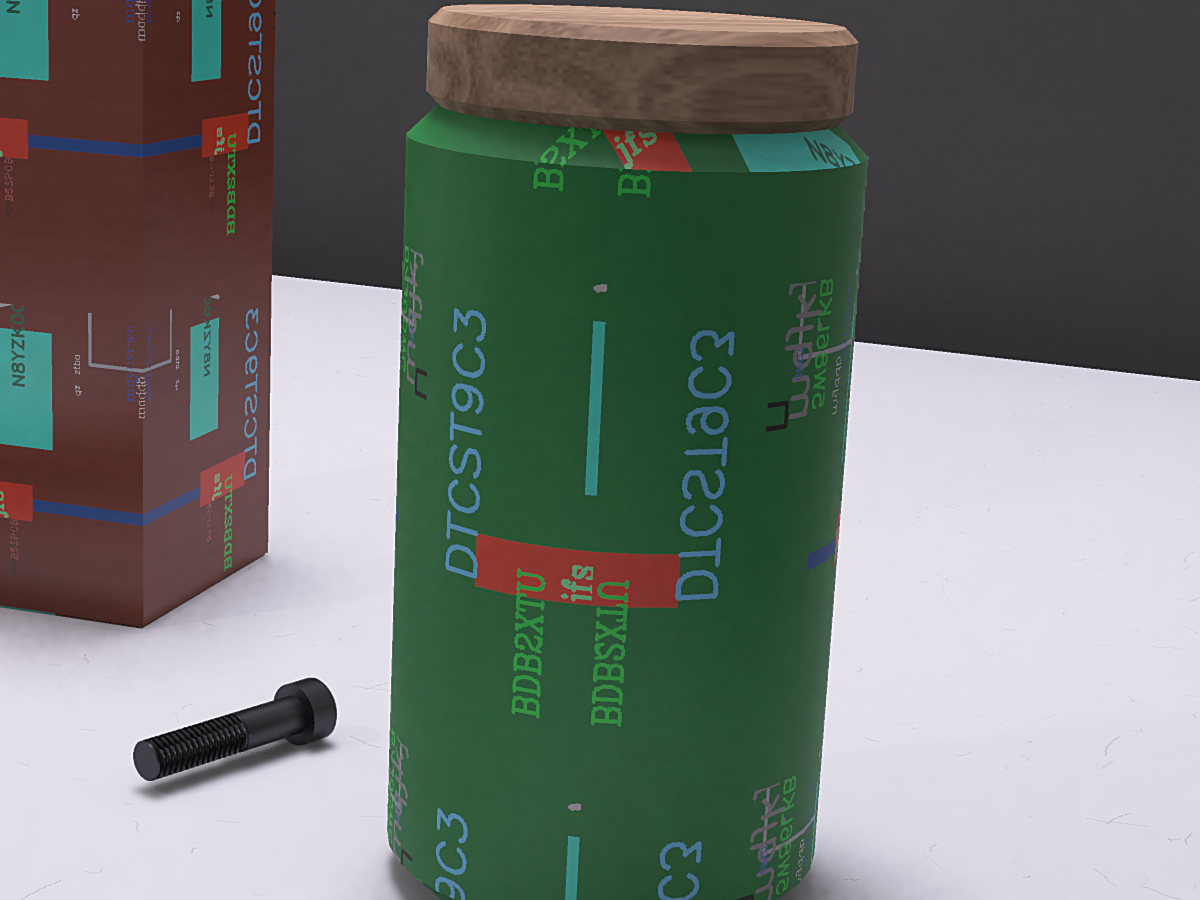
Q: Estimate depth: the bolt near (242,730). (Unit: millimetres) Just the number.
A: 419
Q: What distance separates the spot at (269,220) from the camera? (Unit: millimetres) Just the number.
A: 535
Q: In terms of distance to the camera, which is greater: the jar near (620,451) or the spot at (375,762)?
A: spot at (375,762)
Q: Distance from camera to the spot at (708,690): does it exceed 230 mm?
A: Yes
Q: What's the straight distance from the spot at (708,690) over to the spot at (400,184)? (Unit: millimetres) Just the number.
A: 680
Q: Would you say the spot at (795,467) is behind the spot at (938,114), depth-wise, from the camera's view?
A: No
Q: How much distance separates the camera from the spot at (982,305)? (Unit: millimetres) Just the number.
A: 914
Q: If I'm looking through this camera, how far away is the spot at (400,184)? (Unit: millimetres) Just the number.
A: 995
